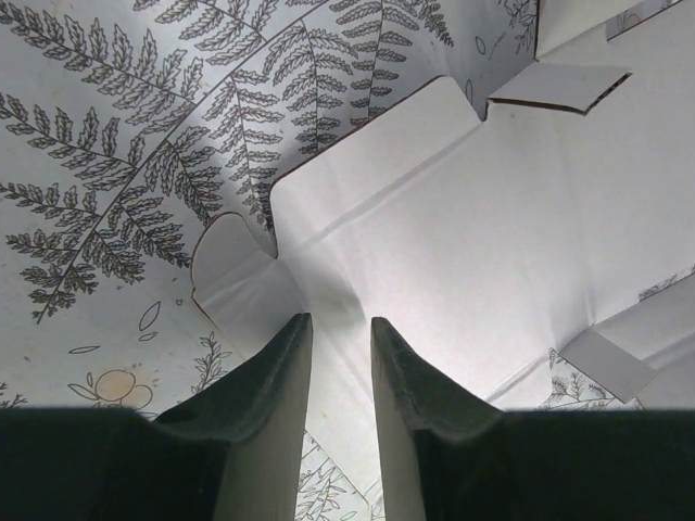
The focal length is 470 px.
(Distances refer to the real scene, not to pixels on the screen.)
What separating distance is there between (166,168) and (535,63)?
0.13 metres

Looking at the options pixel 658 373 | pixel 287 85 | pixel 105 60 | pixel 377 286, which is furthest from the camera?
pixel 658 373

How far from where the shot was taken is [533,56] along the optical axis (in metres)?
0.17

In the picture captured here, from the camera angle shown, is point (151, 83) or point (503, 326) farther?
point (503, 326)

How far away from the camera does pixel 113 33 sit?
0.10 meters

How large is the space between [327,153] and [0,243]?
0.08 meters

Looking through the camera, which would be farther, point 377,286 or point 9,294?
point 377,286

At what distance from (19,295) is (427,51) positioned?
0.430ft

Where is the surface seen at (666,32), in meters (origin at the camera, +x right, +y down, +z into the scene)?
(0.118, -0.085, 0.172)

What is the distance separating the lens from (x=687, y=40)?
0.581 ft

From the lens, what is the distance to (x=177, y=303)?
130 millimetres

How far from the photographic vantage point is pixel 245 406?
0.08 m

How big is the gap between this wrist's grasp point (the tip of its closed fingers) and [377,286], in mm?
19

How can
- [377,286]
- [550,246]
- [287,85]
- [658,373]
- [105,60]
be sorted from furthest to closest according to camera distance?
[658,373] > [550,246] > [377,286] > [287,85] > [105,60]

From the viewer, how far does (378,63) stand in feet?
0.45

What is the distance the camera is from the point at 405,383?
90 millimetres

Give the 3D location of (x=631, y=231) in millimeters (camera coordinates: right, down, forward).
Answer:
(127, -13, 207)

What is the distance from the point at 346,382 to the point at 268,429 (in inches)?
3.78

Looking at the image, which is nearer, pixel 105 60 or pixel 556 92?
pixel 105 60

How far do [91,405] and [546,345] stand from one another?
18.2 cm

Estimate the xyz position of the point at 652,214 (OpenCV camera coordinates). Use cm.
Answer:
(13.7, -2.1, 20.8)

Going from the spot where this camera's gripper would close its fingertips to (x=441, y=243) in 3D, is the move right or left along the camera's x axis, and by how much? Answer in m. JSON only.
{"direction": "right", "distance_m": 0.035}

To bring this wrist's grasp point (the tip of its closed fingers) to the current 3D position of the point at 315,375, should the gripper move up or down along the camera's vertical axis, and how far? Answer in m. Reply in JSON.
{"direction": "down", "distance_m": 0.019}

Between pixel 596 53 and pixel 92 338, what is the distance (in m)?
0.19

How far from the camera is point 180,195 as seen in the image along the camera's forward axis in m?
0.12

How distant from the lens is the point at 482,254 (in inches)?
6.89

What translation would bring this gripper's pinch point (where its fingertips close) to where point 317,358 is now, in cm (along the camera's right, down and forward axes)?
(-0.8, 1.3, 1.0)
